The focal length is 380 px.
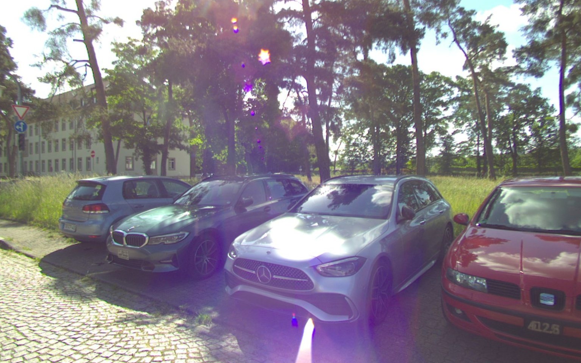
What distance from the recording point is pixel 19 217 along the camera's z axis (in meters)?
11.0

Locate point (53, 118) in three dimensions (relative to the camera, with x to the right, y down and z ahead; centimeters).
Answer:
(-1458, -377, 2208)

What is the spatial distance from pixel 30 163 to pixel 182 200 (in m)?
82.8

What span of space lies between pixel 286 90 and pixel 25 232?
7.96 meters

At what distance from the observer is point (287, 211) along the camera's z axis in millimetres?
5373

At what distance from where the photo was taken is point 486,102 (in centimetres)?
4673

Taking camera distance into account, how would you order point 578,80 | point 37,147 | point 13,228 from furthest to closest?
point 37,147 → point 578,80 → point 13,228

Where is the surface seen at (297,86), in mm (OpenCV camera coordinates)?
(216, -2822, 11496)

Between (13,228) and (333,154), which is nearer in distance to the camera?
(13,228)

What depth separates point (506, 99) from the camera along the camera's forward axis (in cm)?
5000

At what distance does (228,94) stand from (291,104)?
1996 millimetres

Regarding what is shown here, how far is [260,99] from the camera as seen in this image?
26981 mm

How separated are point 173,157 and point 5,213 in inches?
2205

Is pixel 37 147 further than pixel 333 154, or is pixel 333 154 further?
pixel 37 147

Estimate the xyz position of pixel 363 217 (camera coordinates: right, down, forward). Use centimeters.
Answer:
(85, 41, 457)

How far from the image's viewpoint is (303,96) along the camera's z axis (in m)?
11.6

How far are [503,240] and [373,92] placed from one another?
26.3ft

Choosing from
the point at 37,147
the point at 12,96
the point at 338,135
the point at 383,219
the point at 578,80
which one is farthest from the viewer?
the point at 37,147

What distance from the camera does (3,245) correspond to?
7.72 m

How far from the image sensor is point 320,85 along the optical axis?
1216cm

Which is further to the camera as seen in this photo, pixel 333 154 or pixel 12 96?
pixel 333 154

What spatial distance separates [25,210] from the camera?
36.3 feet

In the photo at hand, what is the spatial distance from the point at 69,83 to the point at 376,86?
18.6m
